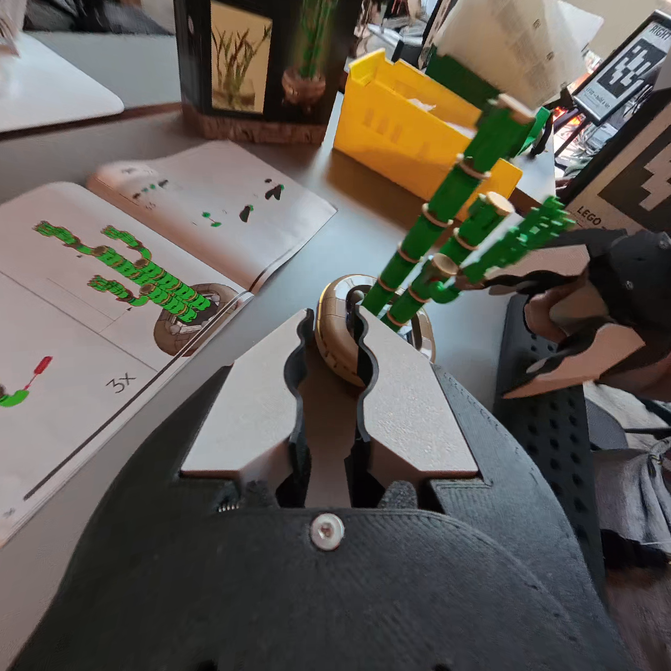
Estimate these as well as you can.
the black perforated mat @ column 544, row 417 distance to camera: 10.6 inches
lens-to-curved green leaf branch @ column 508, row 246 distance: 4.4 inches
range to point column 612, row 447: 18.2 inches
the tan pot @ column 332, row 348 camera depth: 7.6 inches
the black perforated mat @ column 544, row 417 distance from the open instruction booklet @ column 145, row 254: 15.0 inches
